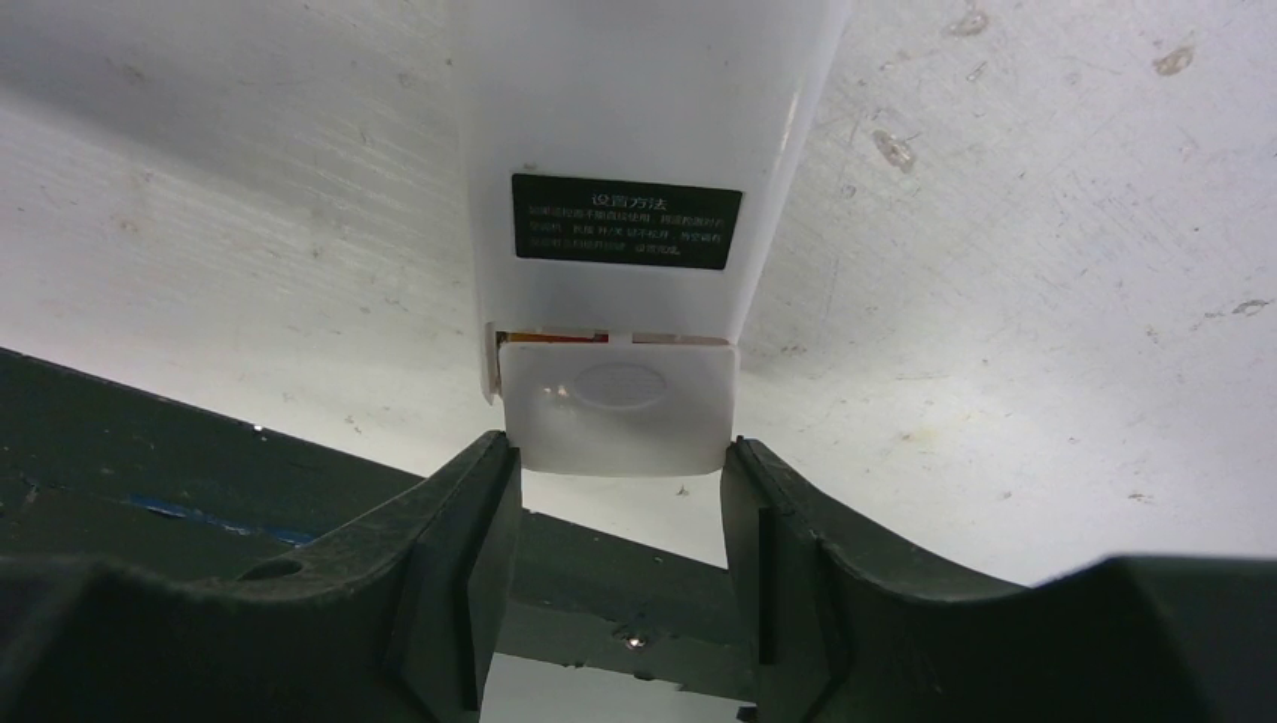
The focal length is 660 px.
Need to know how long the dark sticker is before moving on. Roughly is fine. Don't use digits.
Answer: four centimetres
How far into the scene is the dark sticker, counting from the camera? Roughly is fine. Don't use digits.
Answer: eleven centimetres
